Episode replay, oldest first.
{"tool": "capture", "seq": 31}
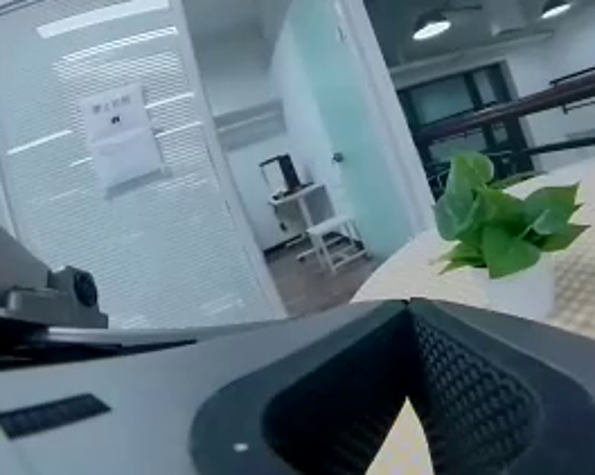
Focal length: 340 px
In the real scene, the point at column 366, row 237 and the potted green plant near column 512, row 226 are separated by 8 feet, point to point.
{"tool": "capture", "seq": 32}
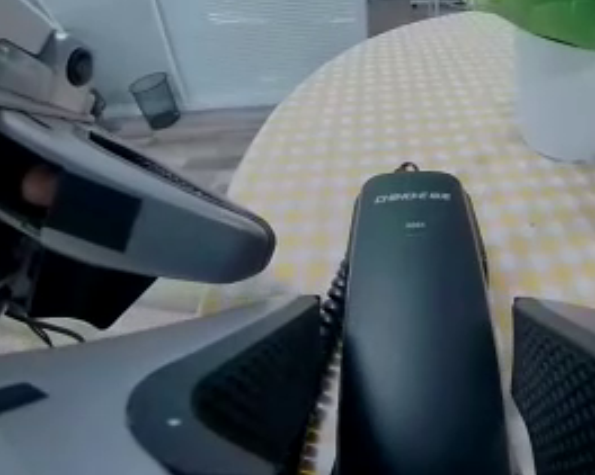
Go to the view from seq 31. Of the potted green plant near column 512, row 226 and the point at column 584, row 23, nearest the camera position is the potted green plant near column 512, row 226.
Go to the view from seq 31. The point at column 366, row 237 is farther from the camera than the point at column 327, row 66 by 2 feet.
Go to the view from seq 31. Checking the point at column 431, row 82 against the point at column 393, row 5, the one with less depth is the point at column 393, row 5.
